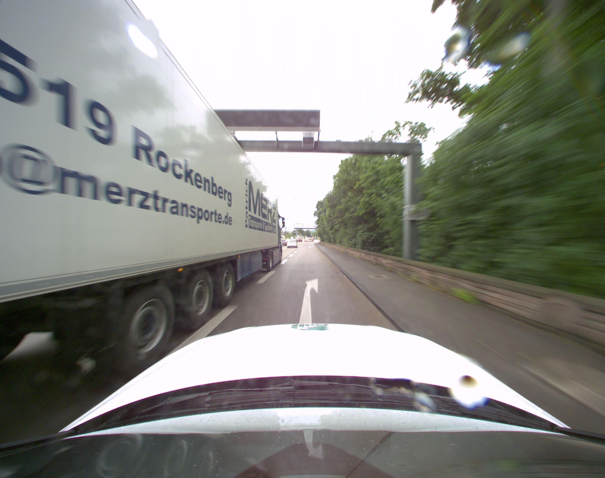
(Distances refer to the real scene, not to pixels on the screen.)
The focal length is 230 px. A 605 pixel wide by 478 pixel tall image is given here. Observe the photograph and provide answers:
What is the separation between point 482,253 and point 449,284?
1175 mm

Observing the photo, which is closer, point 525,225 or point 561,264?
point 561,264

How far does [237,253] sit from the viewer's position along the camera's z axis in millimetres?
5770

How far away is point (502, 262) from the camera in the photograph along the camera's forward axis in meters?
4.72

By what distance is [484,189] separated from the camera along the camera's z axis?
559 cm

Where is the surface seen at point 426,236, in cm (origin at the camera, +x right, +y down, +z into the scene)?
(396, -4, 748)

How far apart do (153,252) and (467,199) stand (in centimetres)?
711

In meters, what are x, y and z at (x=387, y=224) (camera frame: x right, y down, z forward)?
(5.11, -0.83, 14.32)

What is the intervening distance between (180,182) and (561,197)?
20.1 ft

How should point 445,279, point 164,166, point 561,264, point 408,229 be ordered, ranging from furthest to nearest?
point 408,229, point 445,279, point 561,264, point 164,166

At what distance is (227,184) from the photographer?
5079mm

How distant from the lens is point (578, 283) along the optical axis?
358 cm

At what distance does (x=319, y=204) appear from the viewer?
202ft

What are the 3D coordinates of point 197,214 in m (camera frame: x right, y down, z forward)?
(-1.77, -0.37, 3.68)

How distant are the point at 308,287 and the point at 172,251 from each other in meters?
4.77

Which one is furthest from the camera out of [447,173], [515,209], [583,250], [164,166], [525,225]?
[447,173]

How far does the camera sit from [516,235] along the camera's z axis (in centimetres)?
475

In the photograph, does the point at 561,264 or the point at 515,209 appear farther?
the point at 515,209

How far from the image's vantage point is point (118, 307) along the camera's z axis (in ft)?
6.82

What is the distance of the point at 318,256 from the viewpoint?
19079 millimetres

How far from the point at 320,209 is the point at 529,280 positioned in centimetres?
5615

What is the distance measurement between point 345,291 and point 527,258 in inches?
155

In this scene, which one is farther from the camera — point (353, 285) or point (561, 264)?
point (353, 285)
